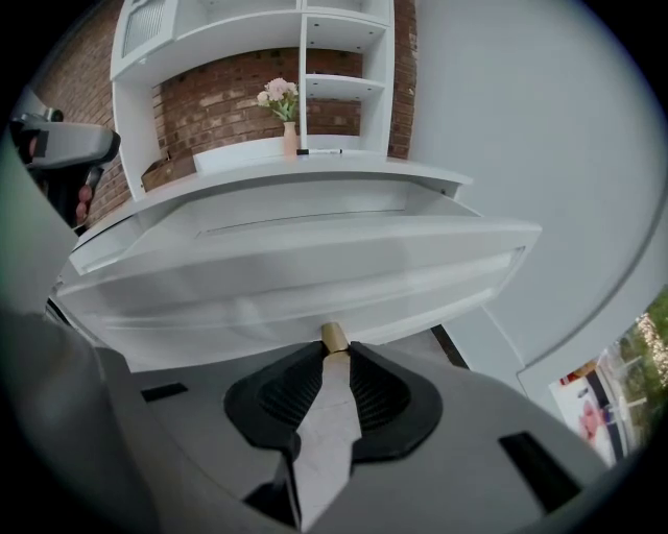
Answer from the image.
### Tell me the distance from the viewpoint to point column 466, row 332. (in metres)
about 0.550 m

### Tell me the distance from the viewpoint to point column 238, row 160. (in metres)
about 0.561 m

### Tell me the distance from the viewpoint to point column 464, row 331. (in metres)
about 0.555 m

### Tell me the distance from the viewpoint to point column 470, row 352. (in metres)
about 0.520 m

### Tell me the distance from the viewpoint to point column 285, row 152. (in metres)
about 0.550 m

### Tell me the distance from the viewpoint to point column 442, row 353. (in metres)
about 0.661 m

